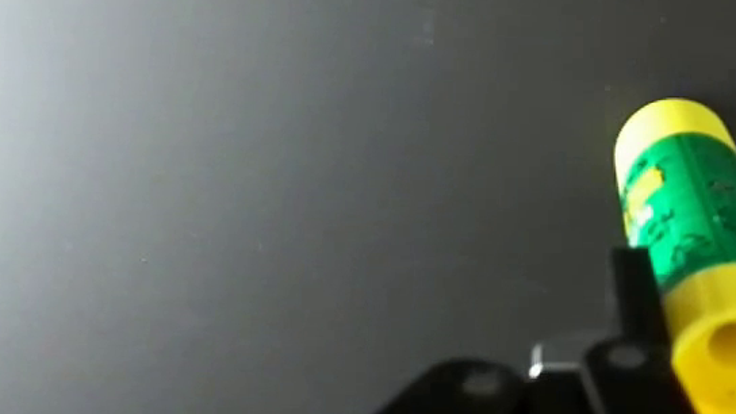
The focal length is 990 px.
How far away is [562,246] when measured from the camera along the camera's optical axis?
27.1 centimetres

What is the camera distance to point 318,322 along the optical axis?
0.959 ft

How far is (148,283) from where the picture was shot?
11.66 inches

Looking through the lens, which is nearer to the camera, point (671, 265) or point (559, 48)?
point (671, 265)

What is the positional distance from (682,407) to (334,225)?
0.576 ft

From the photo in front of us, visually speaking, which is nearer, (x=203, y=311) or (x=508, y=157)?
(x=508, y=157)

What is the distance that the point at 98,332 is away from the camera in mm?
305

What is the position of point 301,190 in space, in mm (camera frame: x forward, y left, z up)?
(277, 17, 5)

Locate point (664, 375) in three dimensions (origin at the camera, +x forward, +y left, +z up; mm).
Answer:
(119, -37, -21)

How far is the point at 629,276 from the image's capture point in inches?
5.92

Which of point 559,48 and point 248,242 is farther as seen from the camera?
point 248,242

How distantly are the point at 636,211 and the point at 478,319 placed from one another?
90mm

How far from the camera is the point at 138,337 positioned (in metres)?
0.304

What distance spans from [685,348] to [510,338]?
0.131m

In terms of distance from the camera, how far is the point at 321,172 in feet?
0.900

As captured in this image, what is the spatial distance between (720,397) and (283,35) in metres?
0.152

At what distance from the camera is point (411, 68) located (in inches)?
10.19

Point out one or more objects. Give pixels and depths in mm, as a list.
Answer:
- black table (303,119): 269 mm
